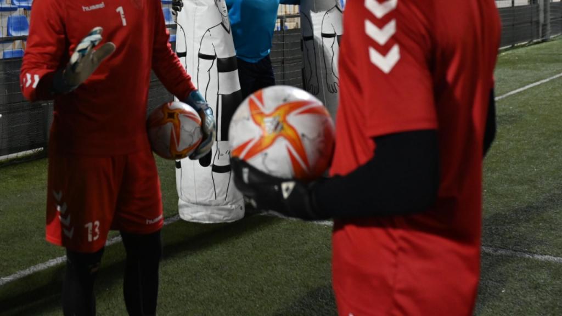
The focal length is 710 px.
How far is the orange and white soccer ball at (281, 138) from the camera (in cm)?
151.0
